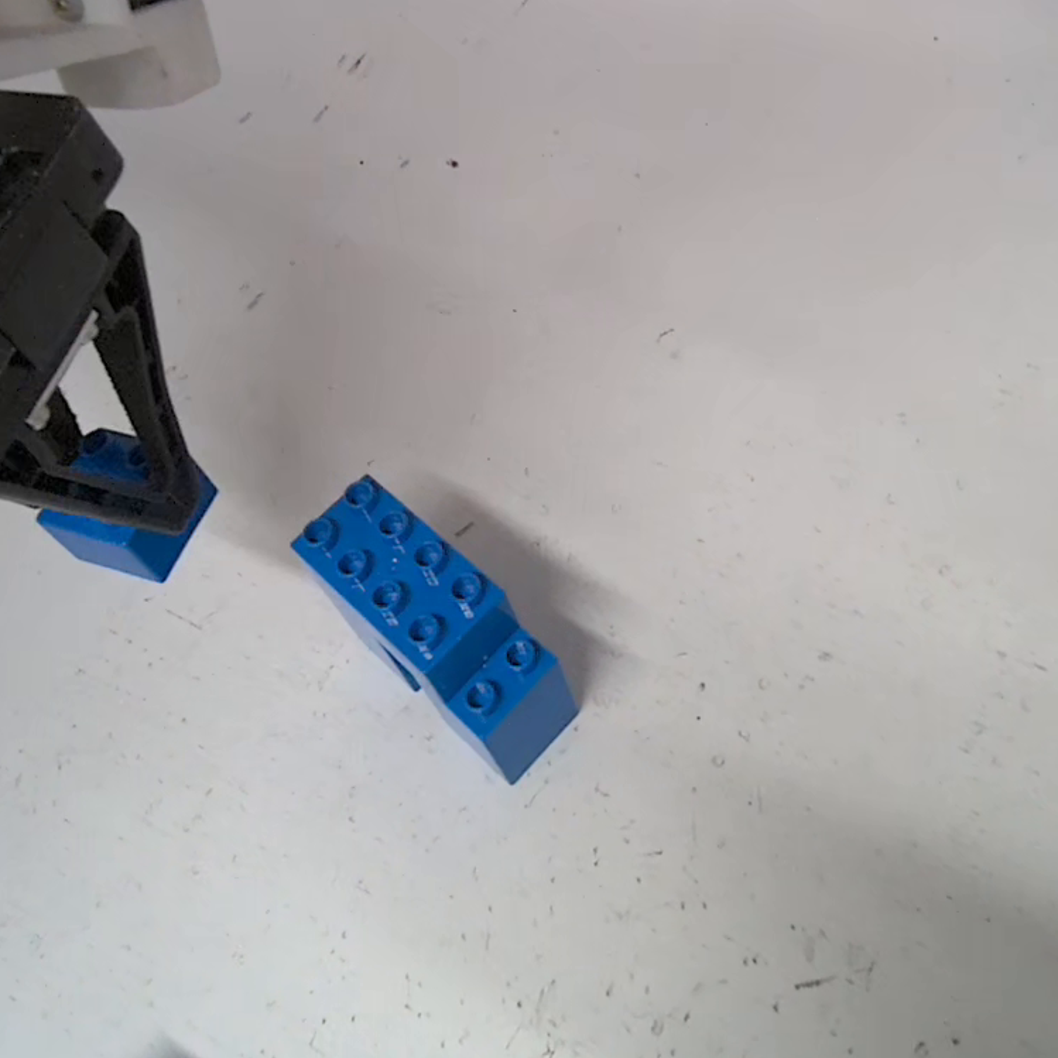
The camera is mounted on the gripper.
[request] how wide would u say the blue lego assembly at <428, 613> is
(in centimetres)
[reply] 3.4
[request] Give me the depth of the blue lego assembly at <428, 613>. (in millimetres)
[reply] 267
